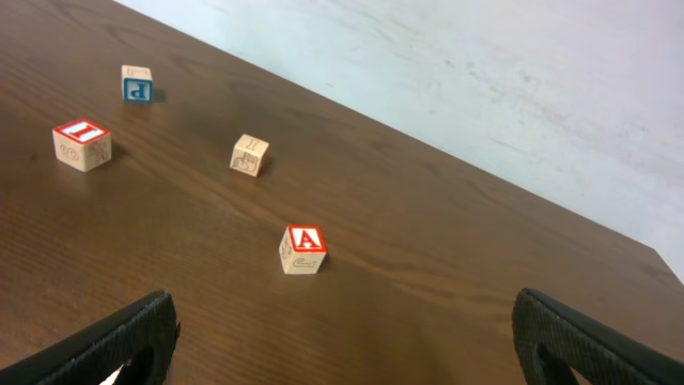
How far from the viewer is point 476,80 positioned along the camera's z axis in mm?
563

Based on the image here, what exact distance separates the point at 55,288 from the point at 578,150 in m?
0.71

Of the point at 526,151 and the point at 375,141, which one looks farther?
the point at 526,151

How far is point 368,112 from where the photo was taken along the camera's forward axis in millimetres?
622

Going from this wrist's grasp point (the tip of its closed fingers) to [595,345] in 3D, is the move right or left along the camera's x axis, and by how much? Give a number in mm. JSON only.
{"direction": "right", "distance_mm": 48}

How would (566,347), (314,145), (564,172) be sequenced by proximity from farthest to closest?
1. (564,172)
2. (314,145)
3. (566,347)

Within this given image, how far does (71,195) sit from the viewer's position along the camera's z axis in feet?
0.91

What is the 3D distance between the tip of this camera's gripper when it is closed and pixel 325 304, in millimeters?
202

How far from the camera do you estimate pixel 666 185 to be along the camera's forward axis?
23.17 inches

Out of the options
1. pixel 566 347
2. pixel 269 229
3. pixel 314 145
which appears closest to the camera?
pixel 566 347

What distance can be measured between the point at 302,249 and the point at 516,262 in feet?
0.98

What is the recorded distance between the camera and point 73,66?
411 millimetres

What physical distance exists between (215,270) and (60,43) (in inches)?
15.55

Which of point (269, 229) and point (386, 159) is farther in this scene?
point (386, 159)

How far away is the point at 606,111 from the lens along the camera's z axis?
549mm

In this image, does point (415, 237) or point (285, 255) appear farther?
point (415, 237)

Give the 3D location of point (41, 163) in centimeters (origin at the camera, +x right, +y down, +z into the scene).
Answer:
(-25.2, -2.4, 29.1)

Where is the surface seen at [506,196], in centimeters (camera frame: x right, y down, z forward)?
(27.5, 0.9, 56.8)

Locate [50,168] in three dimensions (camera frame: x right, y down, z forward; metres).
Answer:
(-0.244, -0.019, 0.291)

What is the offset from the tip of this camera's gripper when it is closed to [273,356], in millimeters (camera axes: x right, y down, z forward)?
(-45, 80, 146)

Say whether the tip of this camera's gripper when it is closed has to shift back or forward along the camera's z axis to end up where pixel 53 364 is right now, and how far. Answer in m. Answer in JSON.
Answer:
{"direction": "back", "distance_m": 0.033}

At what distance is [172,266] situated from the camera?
0.26m

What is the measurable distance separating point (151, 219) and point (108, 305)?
81mm

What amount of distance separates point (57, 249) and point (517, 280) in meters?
0.45

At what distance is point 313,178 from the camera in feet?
1.36

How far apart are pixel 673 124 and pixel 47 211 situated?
80.8 centimetres

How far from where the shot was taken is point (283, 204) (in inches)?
14.20
